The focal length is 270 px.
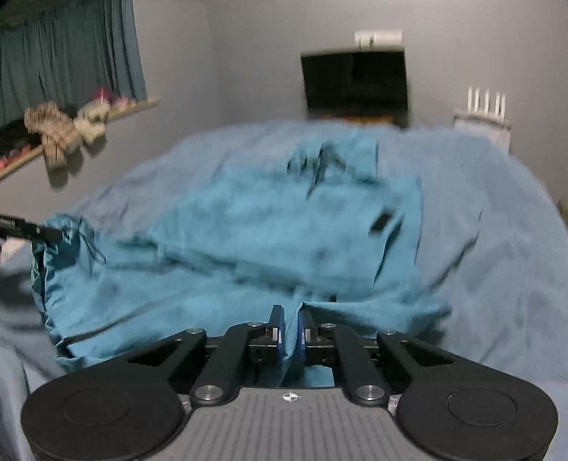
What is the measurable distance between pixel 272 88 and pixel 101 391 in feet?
8.844

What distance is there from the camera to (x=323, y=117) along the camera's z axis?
2.182 m

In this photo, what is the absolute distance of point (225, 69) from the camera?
99.07 inches

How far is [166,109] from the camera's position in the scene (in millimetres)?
2325

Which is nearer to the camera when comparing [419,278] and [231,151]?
[419,278]

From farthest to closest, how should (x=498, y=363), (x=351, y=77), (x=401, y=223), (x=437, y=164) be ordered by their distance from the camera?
(x=351, y=77), (x=437, y=164), (x=401, y=223), (x=498, y=363)

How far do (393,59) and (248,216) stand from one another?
1702 mm

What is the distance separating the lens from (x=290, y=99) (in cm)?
233.2

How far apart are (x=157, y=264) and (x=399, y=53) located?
195.4 cm

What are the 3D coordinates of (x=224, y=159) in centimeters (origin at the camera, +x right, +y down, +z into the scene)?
(-23.1, -27.8, 103.6)

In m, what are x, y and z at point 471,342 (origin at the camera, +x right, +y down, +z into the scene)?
(0.264, 0.153, 0.300)

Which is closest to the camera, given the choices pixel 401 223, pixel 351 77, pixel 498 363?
pixel 498 363

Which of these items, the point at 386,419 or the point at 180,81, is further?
the point at 180,81

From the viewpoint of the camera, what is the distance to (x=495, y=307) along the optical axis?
13.26 inches

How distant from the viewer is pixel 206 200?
725 millimetres

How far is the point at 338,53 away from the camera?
5.717ft

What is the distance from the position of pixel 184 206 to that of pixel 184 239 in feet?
0.383

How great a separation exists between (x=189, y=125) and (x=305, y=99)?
1182 mm

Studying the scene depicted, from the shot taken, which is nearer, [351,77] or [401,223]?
[401,223]

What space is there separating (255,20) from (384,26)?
1.208 meters

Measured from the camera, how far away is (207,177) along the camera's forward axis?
2.974 feet

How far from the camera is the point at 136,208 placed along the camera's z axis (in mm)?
801

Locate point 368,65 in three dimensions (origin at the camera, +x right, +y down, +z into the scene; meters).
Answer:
(0.599, -1.203, 1.687)
